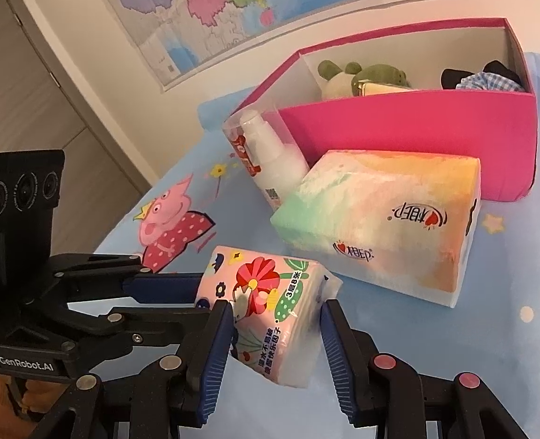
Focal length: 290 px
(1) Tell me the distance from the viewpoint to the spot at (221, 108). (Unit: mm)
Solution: I'd estimate 612 millimeters.
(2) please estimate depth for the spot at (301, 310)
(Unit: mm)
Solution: I'd estimate 108 millimeters.
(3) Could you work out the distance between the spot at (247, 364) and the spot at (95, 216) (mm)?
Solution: Around 1511 millimeters.
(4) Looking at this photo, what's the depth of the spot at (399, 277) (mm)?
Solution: 152 millimeters, roughly.
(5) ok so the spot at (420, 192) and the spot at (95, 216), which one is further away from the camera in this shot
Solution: The spot at (95, 216) is further.
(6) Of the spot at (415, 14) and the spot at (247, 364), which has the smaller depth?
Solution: Going with the spot at (247, 364).
